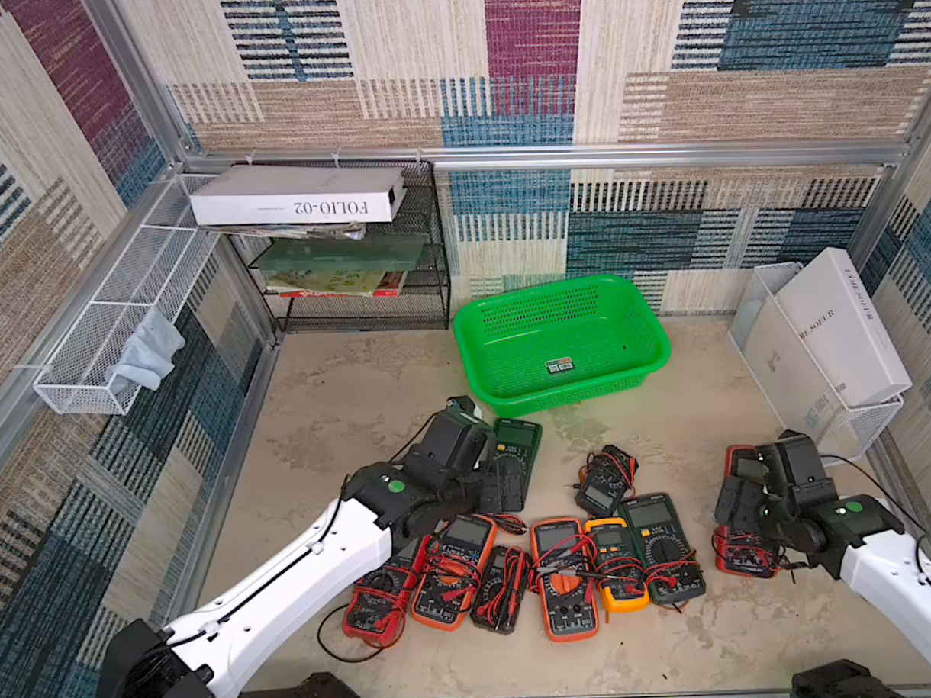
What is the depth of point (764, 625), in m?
0.852
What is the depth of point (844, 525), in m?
0.577
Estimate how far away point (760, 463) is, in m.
0.686
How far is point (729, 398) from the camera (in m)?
1.083
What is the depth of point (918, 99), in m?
0.912
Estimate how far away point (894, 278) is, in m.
1.040
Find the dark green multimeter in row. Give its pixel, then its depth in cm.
(674, 572), 86.2 cm
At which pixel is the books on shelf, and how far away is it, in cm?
(305, 262), 95.5 cm
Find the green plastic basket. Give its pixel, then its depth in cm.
(531, 350), 118.2 cm
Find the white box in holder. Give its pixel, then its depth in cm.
(832, 314), 95.7 cm
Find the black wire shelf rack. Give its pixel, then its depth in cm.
(428, 295), 103.6 cm
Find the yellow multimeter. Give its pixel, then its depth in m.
(623, 580), 0.843 m
